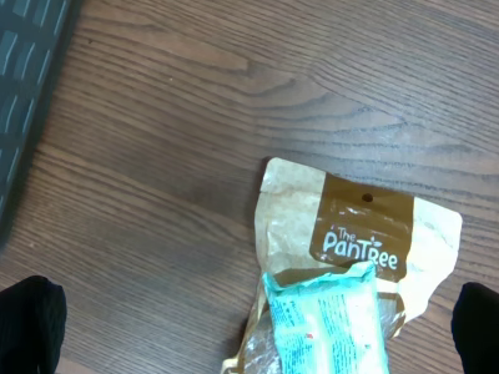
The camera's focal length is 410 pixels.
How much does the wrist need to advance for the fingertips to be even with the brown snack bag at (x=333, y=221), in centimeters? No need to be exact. 17
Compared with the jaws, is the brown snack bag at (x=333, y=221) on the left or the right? right
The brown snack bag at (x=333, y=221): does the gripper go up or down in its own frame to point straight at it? down
